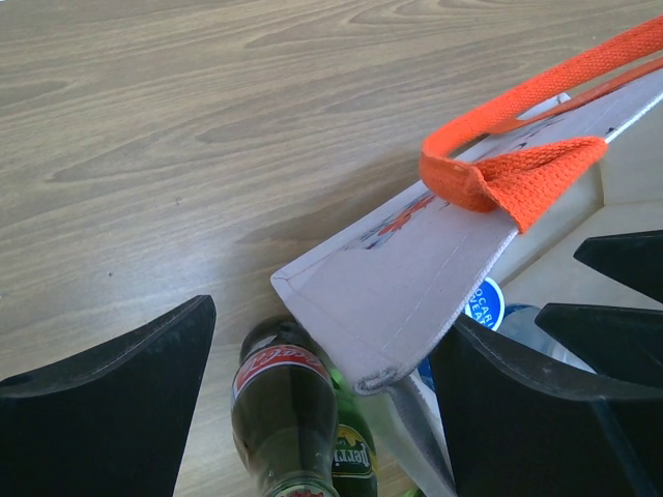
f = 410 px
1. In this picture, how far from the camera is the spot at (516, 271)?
393 millimeters
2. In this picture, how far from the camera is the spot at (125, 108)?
334 millimeters
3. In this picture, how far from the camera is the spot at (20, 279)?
319 millimeters
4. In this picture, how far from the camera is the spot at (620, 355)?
158 millimeters
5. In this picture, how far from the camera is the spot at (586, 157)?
115 millimeters
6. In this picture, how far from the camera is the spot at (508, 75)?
398 millimeters
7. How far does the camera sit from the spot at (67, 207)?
325 millimeters
